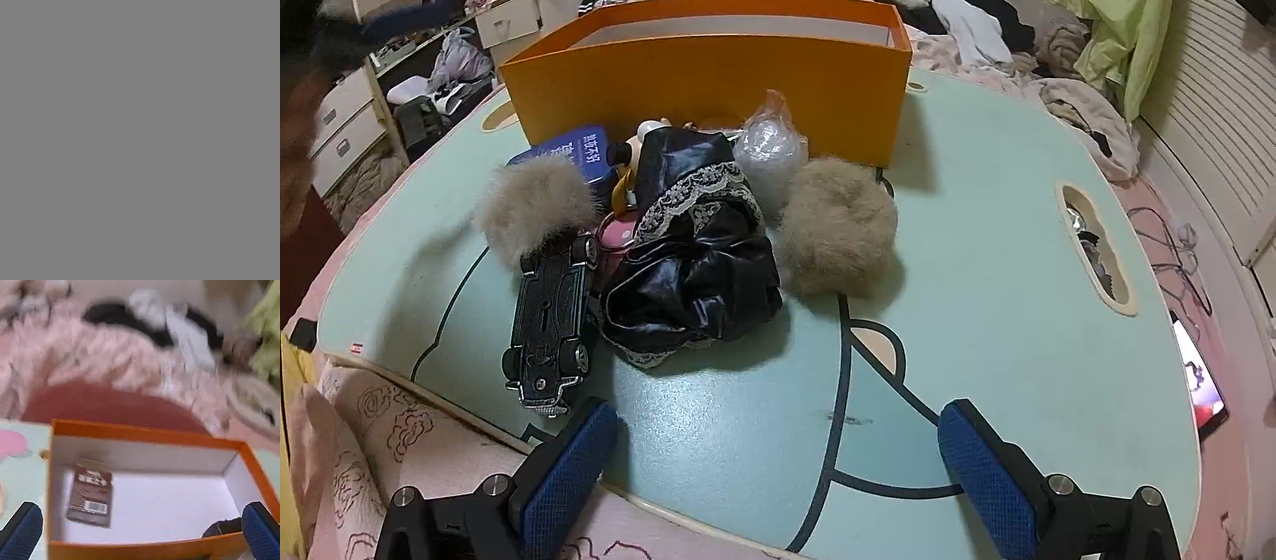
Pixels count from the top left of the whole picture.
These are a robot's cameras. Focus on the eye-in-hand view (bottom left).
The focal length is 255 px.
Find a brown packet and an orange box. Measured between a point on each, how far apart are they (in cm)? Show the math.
Brown packet: pixel (90, 497), depth ≈ 24.4 cm
Orange box: pixel (142, 550), depth ≈ 17.8 cm
Gap across the image ≈ 5.8 cm
Depth gap = 24.4 − 17.8 = 6.6 cm
Total distance = √(gap across the image² + depth gap²) = √(5.8² + 6.6²) = 8.8 cm
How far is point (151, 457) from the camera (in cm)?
29.3
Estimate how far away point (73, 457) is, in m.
0.265
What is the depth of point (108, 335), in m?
0.587
